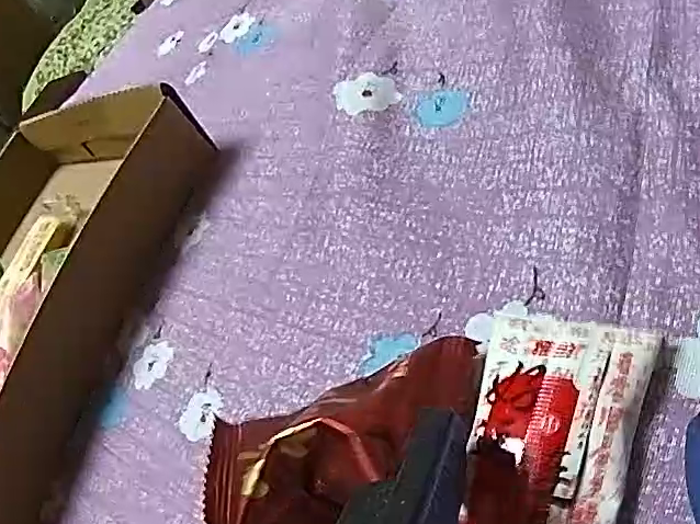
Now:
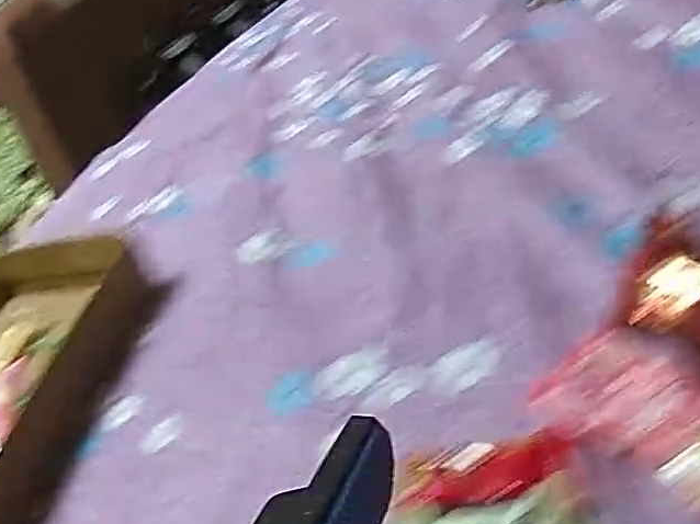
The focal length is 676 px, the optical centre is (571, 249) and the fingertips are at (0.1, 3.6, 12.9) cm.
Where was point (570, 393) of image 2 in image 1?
out of view
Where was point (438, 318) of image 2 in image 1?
[671, 251]
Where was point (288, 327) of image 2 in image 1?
[400, 229]
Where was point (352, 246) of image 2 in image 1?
[507, 97]
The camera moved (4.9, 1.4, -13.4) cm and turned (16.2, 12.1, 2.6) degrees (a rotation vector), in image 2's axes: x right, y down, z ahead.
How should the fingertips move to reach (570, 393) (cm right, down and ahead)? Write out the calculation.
In image 1: out of view, so can't triangulate
Estimated depth ≈ 22.9 cm
Right of the camera = (x - centre x) × depth / focal length = (570 - 571) × 22.9 / 676 = 0.0 cm
Down from the camera = (y - centre y) × depth / focal length = (393 - 249) × 22.9 / 676 = 4.9 cm
From the fingertips = (right, down, depth) - fingertips = (0.0, 4.9, 22.9) - (0.1, 3.6, 12.9) = (-0.1, 1.3, 10.0) cm
Is that point where the fingertips would close? no
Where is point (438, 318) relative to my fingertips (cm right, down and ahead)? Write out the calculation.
In image 1: (671, 251)
Lens distortion: small
With the camera's turn undone = (671, 251) rotated by (-16.2, -12.1, -2.6) degrees = (532, 446)
Parallax in y = 446 - 318 = 128 px
Pixels from centre = 446 - 249 = 197 px
Depth = (focal length × move down - pixels from centre × move ahead) / parallax = (676 × 1.4 - 197 × (-13.4)) / 128 = (946.4 - (-2639.8)) / 128 = 3586.2 / 128 = 28.0 cm
Right of the camera = (x - centre x) × depth / focal length = (438 - 571) × 28.0 / 676 = -5.5 cm
Down from the camera = (y - centre y) × depth / focal length = (318 - 249) × 28.0 / 676 = 2.9 cm
From the fingertips = (right, down, depth) - fingertips = (-5.5, 2.9, 28.0) - (0.1, 3.6, 12.9) = (-5.6, -0.7, 15.1) cm
Is that point where the fingertips would close? no
